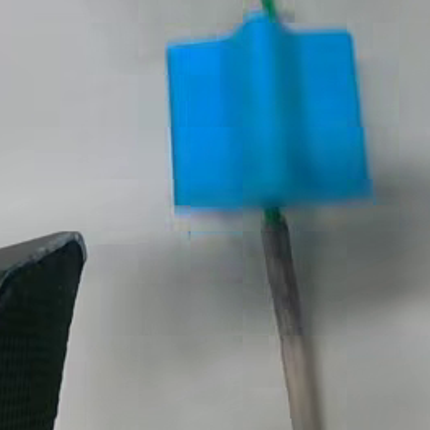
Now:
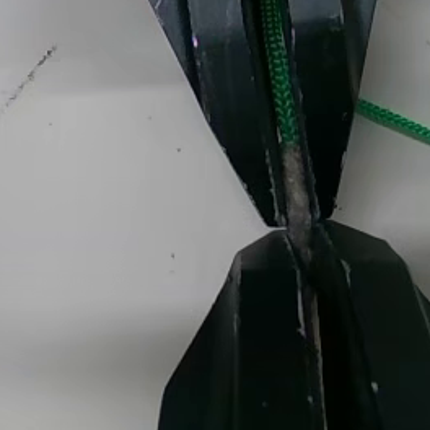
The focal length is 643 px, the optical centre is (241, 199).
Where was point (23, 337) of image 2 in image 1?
out of view
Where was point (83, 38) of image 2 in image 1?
out of view
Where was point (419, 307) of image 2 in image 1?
on the gripper
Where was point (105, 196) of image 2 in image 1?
out of view
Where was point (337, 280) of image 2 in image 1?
on the gripper
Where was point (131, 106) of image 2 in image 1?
out of view
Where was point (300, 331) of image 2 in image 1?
on the gripper
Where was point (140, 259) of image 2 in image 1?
out of view
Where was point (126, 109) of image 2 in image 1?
out of view
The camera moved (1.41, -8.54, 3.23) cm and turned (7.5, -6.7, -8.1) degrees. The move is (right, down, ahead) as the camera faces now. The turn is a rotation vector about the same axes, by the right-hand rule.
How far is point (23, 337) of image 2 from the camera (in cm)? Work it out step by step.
In image 1: out of view, so can't triangulate
Depth ≈ 11.9 cm
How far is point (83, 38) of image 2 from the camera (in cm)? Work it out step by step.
In image 1: out of view, so can't triangulate
Depth ≈ 13.2 cm
